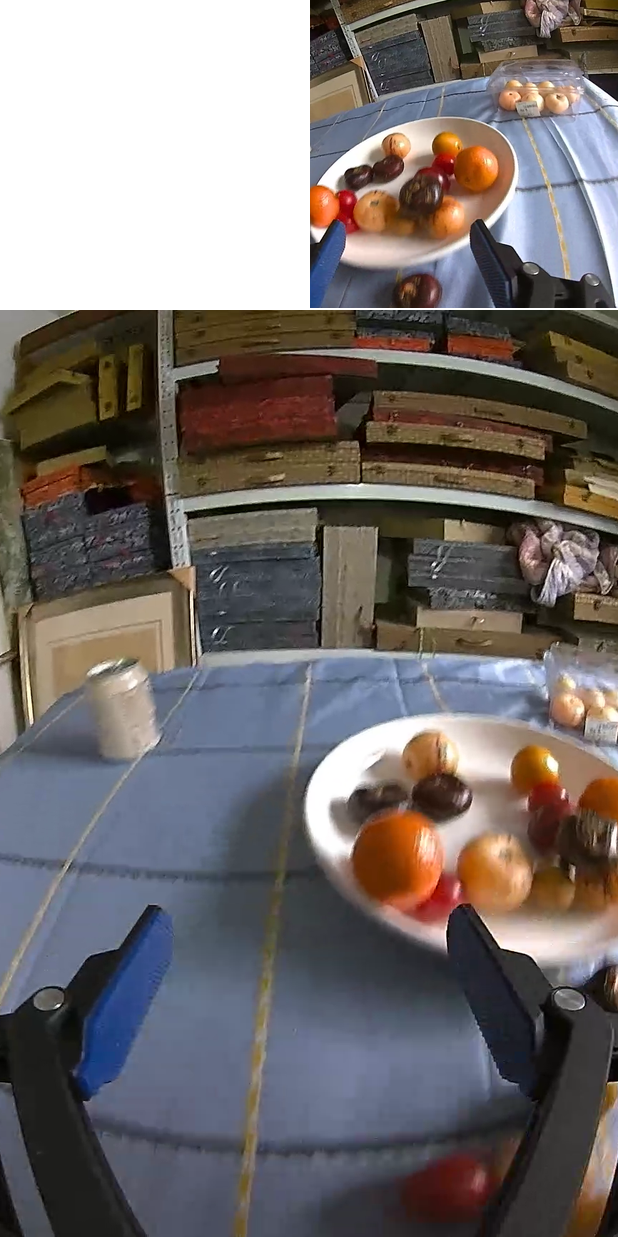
**Measure how far pixel (399, 113) and the dark purple fruit at (417, 294) are from each other. I need it in mm.**
428 millimetres.

**Camera distance of the dark purple fruit at (417, 294) in mm?**
147 millimetres.

**Pixel (487, 40) vs the white plate at (506, 160): how much deeper into the scene is the first in mm?**
911 millimetres.

**Where along the depth axis is pixel (399, 113), counting from the camera in mm?**
505 millimetres.

**Say the depth of pixel (313, 166). I need it in mm.**
382 millimetres.

